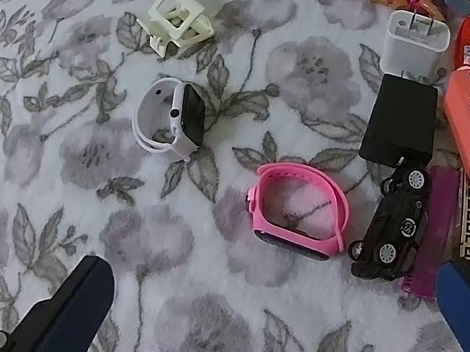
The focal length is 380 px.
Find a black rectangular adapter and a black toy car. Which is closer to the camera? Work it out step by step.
Black rectangular adapter: pixel (400, 118), depth ≈ 21.7 cm
Black toy car: pixel (391, 225), depth ≈ 19.3 cm
Compare the depths: 19.3 < 21.7
Answer: black toy car
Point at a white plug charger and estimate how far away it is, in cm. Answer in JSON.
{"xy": [417, 41], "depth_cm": 22.4}
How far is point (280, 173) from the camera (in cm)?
23.5
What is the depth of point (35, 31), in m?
0.333
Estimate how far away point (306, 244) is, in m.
0.203
